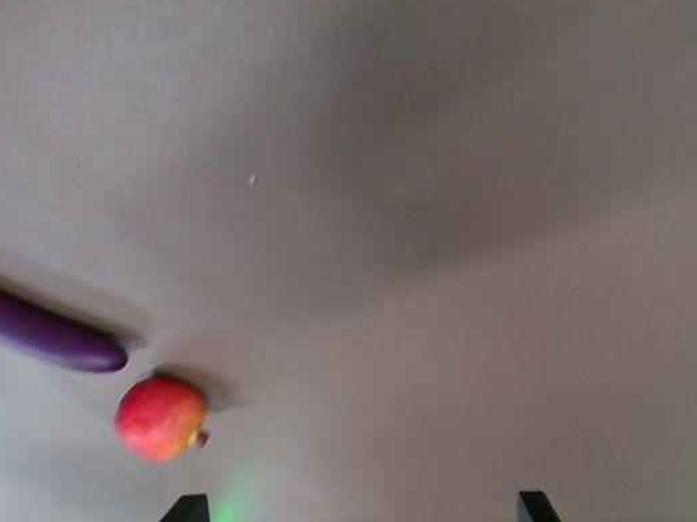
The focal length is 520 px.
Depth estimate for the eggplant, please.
The eggplant sits about 442 mm away.
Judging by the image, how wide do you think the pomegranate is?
Looks like 80 mm.
